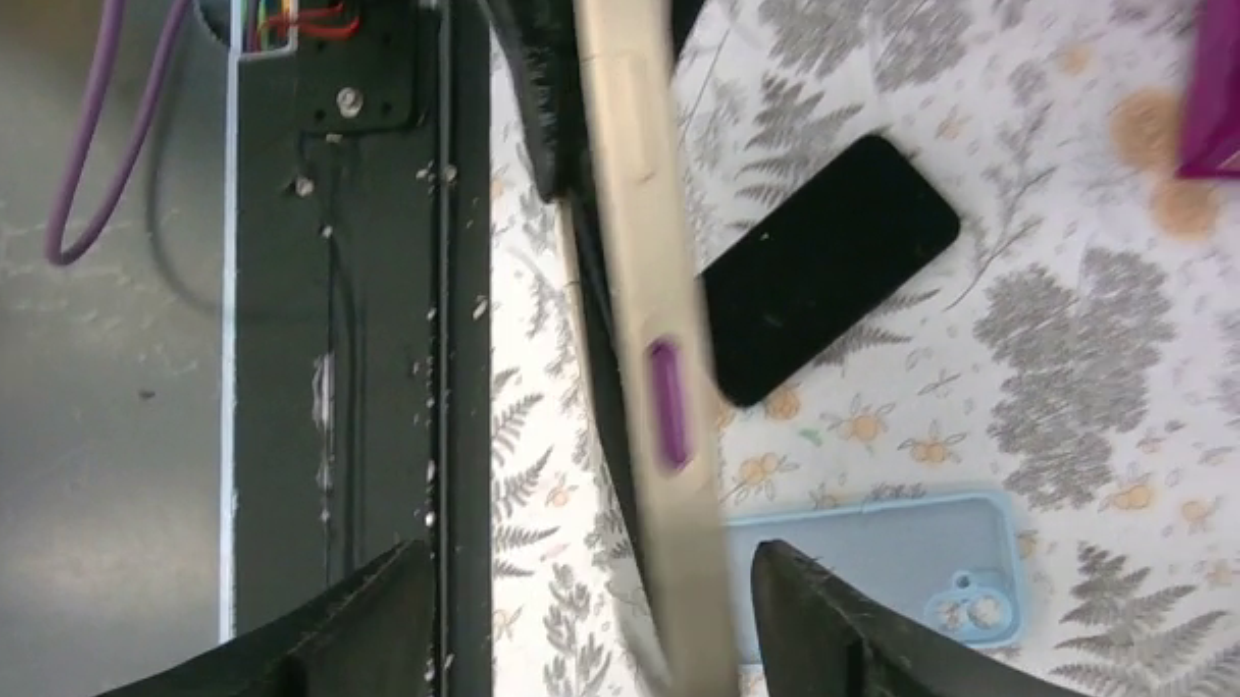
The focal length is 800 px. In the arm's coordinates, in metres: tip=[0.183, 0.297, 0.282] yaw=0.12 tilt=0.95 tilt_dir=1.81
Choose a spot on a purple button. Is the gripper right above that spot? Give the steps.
Purple button: at (661, 355)
Where the gripper would land: (677, 535)
Gap right in the image ≈ 0.017 m
Gap up in the image ≈ 0.032 m
Image right, in the arm's axes = (cos(yaw), sin(yaw)) = (cos(0.12), sin(0.12)) = (0.993, 0.120)
Image up, in the arm's axes = (-sin(yaw), cos(yaw)) = (-0.120, 0.993)
Move = gap right × image right + gap up × image up = 0.017 × (0.993, 0.120) + 0.032 × (-0.120, 0.993) = (0.013, 0.034) m
Goal = tip + move = (0.183, 0.297) + (0.013, 0.034) = (0.196, 0.331) m
Distance to move = √(0.013² + 0.034²) = 0.036 m
Lined up (within 0.02 m)? 0.036 ≥ 0.02, so no
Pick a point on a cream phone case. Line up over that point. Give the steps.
Cream phone case: at (684, 651)
Where the gripper would land: (677, 535)
Gap right in the image ≈ 0.020 m
Gap up in the image ≈ -0.010 m
Image right, in the arm's axes = (cos(yaw), sin(yaw)) = (cos(0.12), sin(0.12)) = (0.993, 0.120)
Image up, in the arm's axes = (-sin(yaw), cos(yaw)) = (-0.120, 0.993)
Move = gap right × image right + gap up × image up = 0.020 × (0.993, 0.120) + (-0.010) × (-0.120, 0.993) = (0.021, -0.008) m
Goal = tip + move = (0.183, 0.297) + (0.021, -0.008) = (0.204, 0.289) m
Distance to move = √(0.021² + (-0.008)²) = 0.022 m
Lined up before moving (within 0.02 m)? 0.022 ≥ 0.02, so no
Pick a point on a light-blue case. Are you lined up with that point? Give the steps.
Light-blue case: at (939, 559)
Where the gripper would land: (677, 535)
Gap right in the image ≈ 0.130 m
Gap up in the image ≈ -0.012 m
Image right, in the arm's axes = (cos(yaw), sin(yaw)) = (cos(0.12), sin(0.12)) = (0.993, 0.120)
Image up, in the arm's axes = (-sin(yaw), cos(yaw)) = (-0.120, 0.993)
Move = gap right × image right + gap up × image up = 0.130 × (0.993, 0.120) + (-0.012) × (-0.120, 0.993) = (0.131, 0.004) m
Goal = tip + move = (0.183, 0.297) + (0.131, 0.004) = (0.314, 0.301) m
Distance to move = √(0.131² + 0.004²) = 0.131 m
Lined up (within 0.02 m)? 0.131 ≥ 0.02, so no
